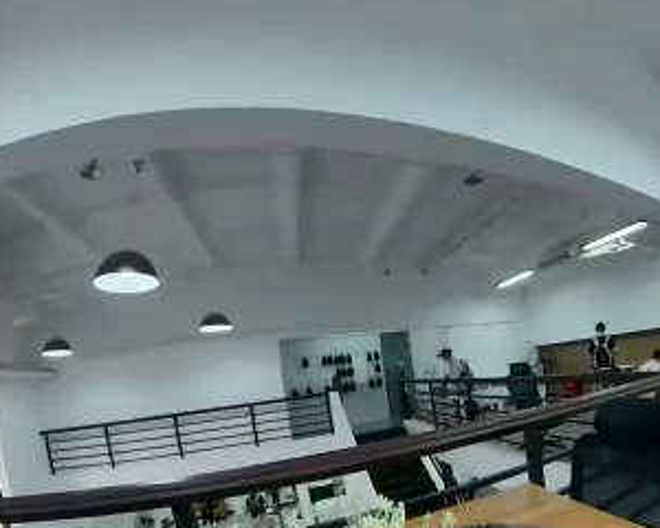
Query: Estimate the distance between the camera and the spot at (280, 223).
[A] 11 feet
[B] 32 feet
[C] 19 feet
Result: [C]
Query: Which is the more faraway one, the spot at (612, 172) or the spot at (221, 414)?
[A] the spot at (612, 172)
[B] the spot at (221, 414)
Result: [B]
